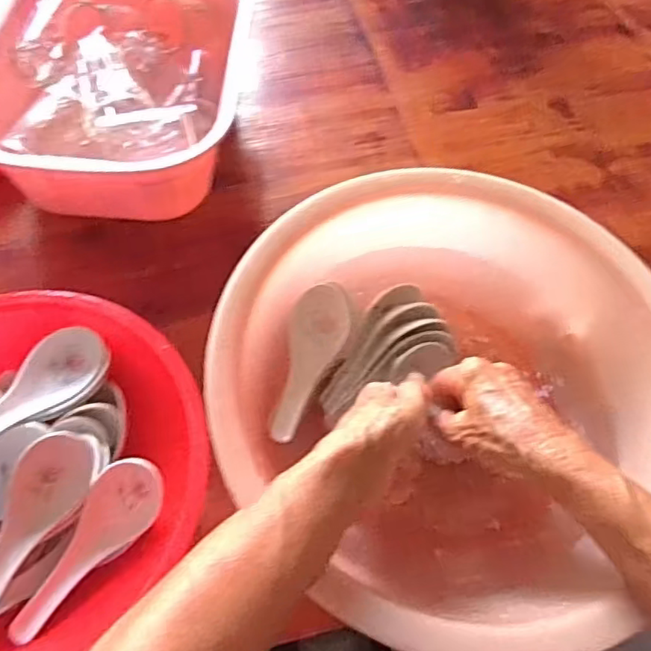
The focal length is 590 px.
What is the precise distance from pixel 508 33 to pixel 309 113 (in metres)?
0.30

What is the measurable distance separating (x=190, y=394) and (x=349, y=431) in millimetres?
119

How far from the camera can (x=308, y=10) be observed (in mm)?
721

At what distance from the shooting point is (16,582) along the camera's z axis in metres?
0.38

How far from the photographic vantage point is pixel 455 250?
1.729ft

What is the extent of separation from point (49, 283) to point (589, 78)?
64.5 centimetres

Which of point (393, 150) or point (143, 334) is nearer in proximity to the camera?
point (143, 334)

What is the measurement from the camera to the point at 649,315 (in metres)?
0.43

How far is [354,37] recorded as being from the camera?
70.2 cm

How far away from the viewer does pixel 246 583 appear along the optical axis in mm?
275

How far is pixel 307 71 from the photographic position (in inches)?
26.06

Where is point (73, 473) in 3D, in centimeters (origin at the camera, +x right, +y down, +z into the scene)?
(-17.1, 9.8, 41.1)

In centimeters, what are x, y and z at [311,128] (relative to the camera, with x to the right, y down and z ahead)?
(-1.5, -21.5, 62.4)

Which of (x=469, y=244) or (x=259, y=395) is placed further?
(x=469, y=244)

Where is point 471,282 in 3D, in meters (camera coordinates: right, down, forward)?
(0.130, -0.040, 0.528)

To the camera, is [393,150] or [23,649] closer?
[23,649]

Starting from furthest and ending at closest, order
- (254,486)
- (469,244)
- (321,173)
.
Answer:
(321,173) → (469,244) → (254,486)

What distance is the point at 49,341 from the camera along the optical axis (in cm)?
43.3

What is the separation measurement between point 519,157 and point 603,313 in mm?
234

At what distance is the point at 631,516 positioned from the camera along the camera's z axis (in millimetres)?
322

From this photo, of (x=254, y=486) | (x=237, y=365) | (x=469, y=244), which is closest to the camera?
(x=254, y=486)

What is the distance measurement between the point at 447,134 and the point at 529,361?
0.899 feet

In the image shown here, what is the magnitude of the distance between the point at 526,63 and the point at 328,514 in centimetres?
62.7
